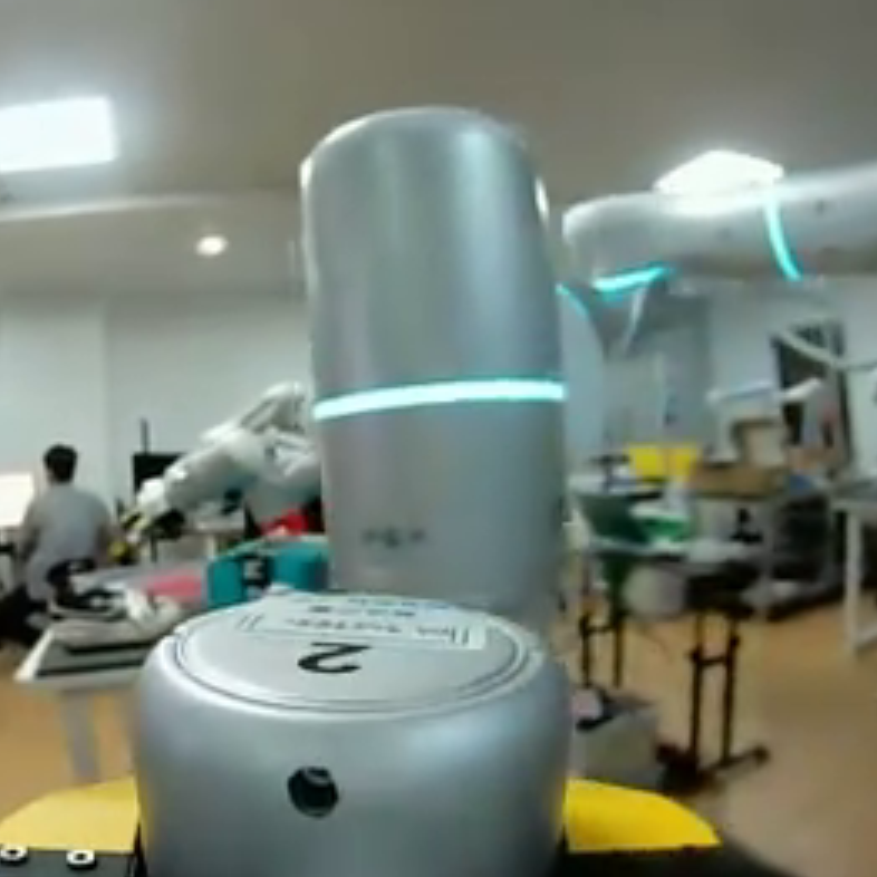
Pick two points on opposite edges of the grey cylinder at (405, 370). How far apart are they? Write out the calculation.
Physical size ≈ 8.9 cm
Opposite edges: (317, 375), (561, 363)
Apparent size = sqrt((561 - 317)^2 + (375 - 363)^2) = 244 px
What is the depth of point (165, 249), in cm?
422.6
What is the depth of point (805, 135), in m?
2.876
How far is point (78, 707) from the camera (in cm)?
127.6
